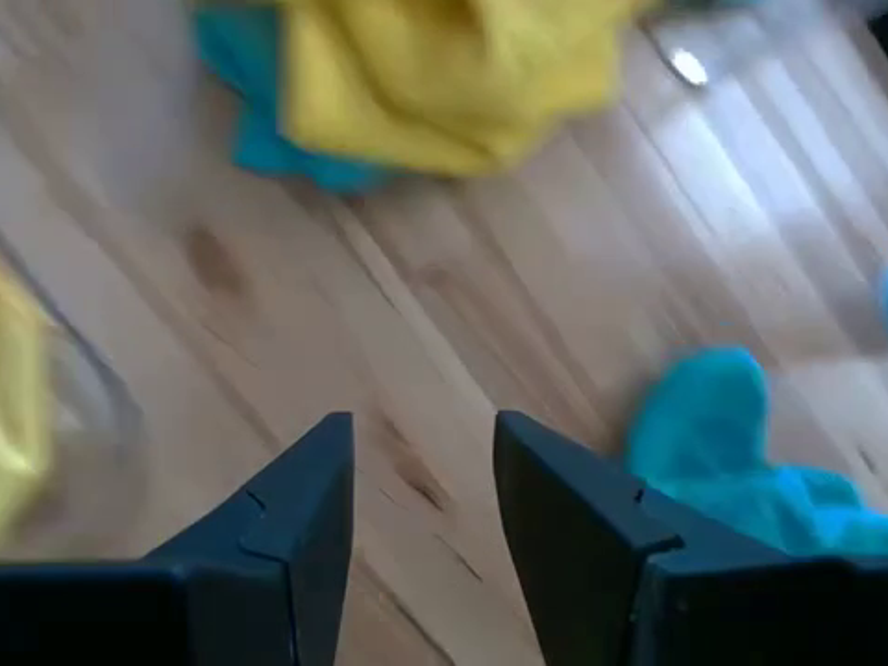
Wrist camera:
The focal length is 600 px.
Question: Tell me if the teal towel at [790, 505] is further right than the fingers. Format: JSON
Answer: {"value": true}

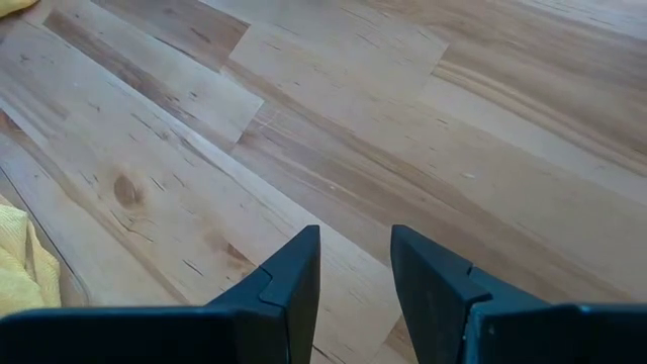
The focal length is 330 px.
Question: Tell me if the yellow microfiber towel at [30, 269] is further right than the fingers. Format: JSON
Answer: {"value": false}

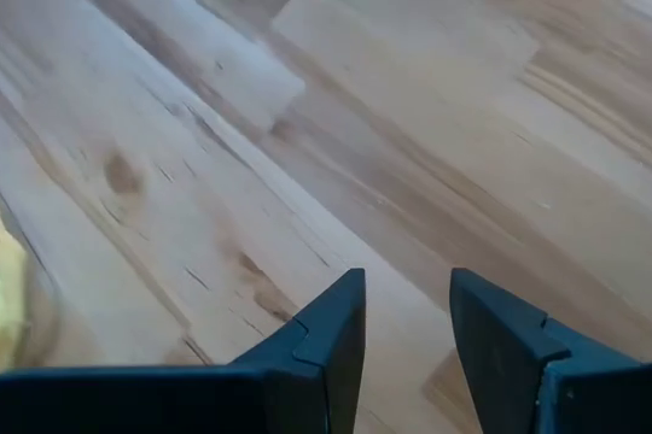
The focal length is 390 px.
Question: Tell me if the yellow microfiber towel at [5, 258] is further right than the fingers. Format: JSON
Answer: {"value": false}

